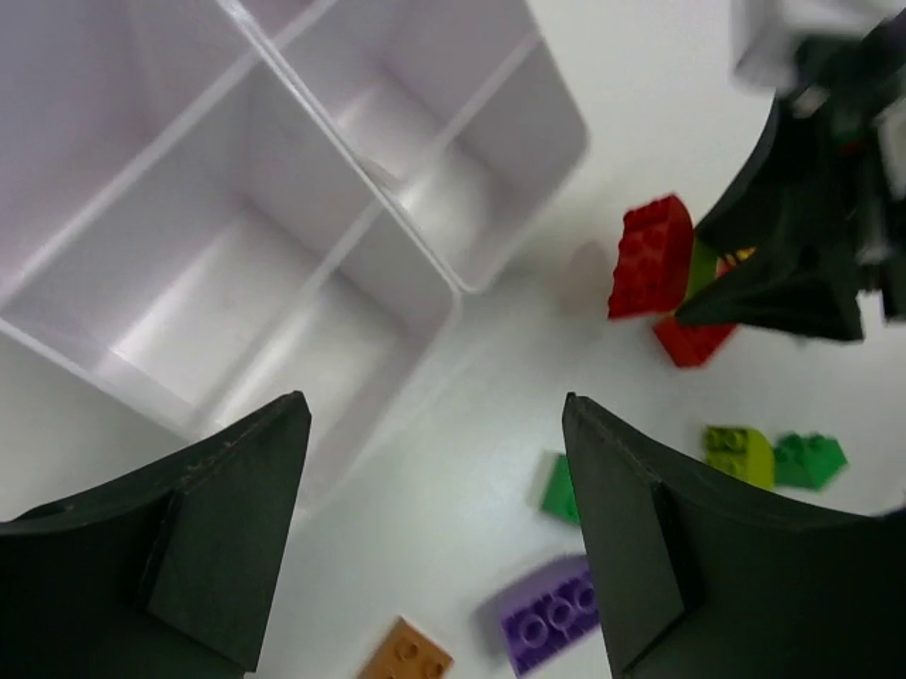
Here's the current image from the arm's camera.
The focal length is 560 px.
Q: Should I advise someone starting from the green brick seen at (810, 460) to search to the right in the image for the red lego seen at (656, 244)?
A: no
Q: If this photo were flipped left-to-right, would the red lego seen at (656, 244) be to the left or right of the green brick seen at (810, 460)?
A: right
